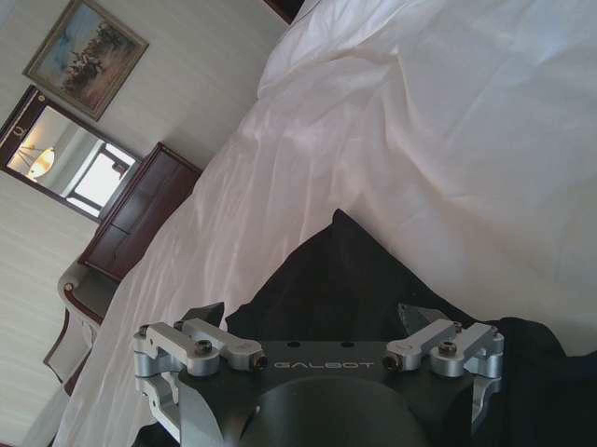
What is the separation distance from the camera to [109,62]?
3012 mm

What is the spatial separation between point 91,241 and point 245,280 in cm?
283.7

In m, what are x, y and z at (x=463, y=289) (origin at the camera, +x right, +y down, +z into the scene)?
(0.105, 0.039, 0.227)

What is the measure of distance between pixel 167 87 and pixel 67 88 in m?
0.78

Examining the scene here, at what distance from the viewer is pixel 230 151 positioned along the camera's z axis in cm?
117.9

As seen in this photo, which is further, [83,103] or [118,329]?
[83,103]

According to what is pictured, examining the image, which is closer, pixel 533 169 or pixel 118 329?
pixel 533 169

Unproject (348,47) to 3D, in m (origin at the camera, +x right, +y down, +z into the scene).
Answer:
(0.115, -0.379, 0.771)

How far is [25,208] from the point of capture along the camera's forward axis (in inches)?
120.89

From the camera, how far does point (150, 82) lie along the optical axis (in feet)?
10.29

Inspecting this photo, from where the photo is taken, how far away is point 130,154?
3.19 m

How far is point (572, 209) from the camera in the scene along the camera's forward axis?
19.6 cm

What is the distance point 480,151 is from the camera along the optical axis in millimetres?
267

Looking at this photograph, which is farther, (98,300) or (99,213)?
(99,213)

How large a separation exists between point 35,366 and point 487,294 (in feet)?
13.95

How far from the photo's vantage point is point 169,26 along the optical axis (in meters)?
3.08

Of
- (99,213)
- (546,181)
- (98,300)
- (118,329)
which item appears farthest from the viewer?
(99,213)

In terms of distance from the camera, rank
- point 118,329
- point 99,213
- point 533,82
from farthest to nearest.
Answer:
1. point 99,213
2. point 118,329
3. point 533,82

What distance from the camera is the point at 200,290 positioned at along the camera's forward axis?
609 millimetres

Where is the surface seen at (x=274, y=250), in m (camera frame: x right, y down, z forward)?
(-0.025, 0.032, 0.468)

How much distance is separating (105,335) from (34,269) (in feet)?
8.92

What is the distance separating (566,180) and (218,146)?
11.148 feet

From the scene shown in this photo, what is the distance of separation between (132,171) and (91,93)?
0.71 meters
